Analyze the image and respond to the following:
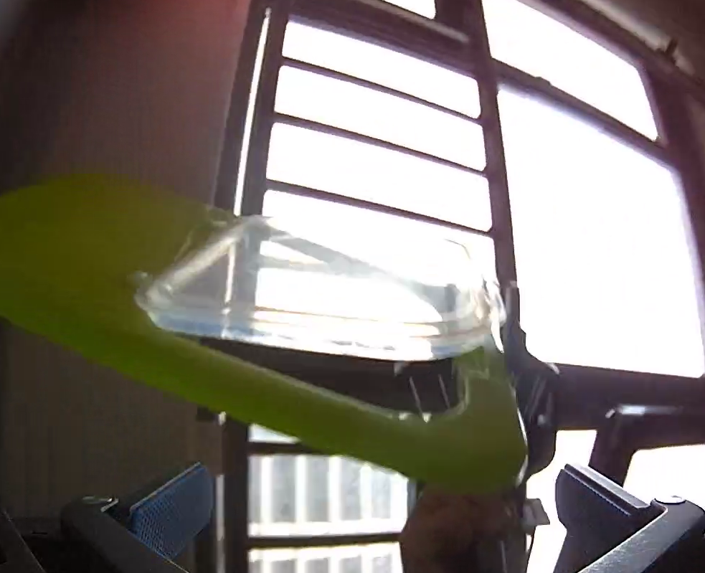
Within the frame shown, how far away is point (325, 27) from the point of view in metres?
1.029

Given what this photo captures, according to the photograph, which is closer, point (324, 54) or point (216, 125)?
point (216, 125)

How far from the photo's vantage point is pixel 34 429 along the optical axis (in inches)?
21.86

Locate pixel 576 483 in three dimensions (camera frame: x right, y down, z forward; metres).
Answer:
(0.052, 0.045, 0.112)

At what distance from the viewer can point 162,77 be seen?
765 mm

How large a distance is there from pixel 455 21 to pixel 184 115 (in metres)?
0.760

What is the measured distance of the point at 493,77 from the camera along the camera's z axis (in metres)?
1.160

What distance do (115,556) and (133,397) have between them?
601mm

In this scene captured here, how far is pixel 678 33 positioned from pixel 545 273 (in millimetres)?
1105

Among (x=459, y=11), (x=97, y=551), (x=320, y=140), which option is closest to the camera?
(x=97, y=551)

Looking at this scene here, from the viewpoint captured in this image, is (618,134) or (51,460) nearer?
(51,460)

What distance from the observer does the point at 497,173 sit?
109.3 centimetres

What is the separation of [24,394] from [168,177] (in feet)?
1.157

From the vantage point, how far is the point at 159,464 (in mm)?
610

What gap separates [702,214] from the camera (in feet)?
4.802

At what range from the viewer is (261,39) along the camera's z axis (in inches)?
36.64

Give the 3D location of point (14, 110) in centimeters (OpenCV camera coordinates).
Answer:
(-46.2, -25.4, 61.1)
